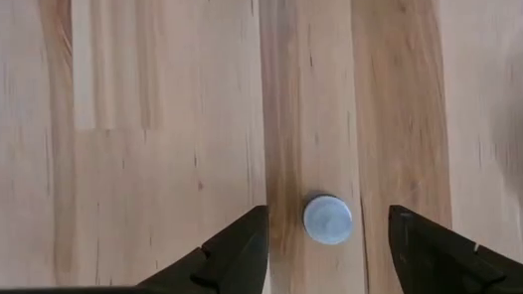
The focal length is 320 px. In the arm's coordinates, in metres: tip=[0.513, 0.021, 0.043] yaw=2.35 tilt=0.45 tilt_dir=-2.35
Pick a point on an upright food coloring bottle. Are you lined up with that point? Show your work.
Upright food coloring bottle: pixel (328, 221)
Going straight down, the gripper lands at: (323, 212)
Error right in the picture ≈ 0.002 m
Error up in the picture ≈ -0.004 m
Picture right, in the arm's axes = (cos(yaw), sin(yaw)) = (cos(2.35), sin(2.35)) = (-0.703, 0.711)
Picture up, in the arm's axes = (-sin(yaw), cos(yaw)) = (-0.711, -0.703)
Move = error right × picture right + error up × picture up = 0.002 × (-0.703, 0.711) + (-0.004) × (-0.711, -0.703) = (0.001, 0.004) m
New position = tip + move = (0.513, 0.021) + (0.001, 0.004) = (0.514, 0.025) m
Length of the move = √(0.001² + 0.004²) = 0.004 m
Lined up (within 0.02 m)? 0.004 < 0.02, so yes
